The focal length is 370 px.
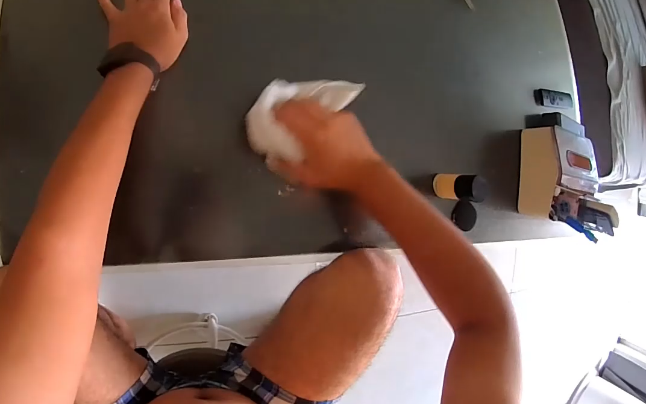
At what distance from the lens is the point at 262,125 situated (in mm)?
443

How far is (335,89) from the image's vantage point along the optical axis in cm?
51.0

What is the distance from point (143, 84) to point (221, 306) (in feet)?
1.97

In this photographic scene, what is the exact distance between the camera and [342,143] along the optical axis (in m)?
0.44

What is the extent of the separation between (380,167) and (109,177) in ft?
0.99

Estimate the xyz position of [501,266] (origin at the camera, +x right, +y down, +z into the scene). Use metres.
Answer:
(0.666, 0.204, 1.231)

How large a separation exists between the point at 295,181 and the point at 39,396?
0.38 m

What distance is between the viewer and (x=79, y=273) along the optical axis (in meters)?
0.23

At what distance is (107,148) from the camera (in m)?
0.29

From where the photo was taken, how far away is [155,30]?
0.39m

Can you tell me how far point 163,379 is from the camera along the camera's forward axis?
0.53m

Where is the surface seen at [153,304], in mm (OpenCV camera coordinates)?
(-412, 251, 819)

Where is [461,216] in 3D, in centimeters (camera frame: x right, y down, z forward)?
(24.0, 1.8, 60.6)

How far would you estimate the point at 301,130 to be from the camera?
442 millimetres

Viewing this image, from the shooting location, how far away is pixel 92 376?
370 mm
